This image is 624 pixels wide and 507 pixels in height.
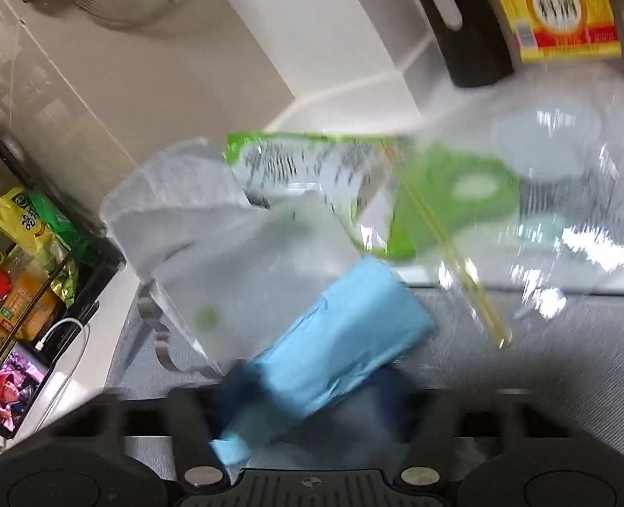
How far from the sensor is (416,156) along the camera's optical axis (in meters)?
0.227

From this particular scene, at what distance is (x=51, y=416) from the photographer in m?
0.338

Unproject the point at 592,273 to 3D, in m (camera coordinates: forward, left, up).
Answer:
(0.133, -0.128, -0.006)

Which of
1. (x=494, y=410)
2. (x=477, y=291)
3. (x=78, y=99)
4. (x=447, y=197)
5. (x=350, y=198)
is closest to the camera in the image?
(x=494, y=410)

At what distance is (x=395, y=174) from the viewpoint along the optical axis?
0.736 feet

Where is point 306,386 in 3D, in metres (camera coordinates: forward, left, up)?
(0.125, 0.002, -0.047)

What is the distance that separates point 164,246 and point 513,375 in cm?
16.9

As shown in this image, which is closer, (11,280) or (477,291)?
(477,291)

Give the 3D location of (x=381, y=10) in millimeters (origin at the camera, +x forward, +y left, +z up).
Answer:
(334, -74, 267)

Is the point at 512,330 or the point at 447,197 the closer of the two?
the point at 512,330

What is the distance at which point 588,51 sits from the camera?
0.772 feet

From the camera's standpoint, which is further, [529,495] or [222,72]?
[222,72]

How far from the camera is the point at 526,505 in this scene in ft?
0.133

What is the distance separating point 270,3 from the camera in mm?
349

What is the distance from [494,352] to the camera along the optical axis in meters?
0.138

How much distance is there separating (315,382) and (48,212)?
55.1cm

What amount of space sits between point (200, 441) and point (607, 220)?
19.9 centimetres

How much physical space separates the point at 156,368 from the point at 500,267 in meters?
0.250

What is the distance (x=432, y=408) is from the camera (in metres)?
0.079

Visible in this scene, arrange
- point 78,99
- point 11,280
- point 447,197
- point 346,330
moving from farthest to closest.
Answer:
point 11,280 → point 78,99 → point 447,197 → point 346,330

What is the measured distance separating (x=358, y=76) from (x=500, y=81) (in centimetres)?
16.1

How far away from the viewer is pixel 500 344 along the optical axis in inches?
5.47

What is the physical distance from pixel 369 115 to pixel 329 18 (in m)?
0.123
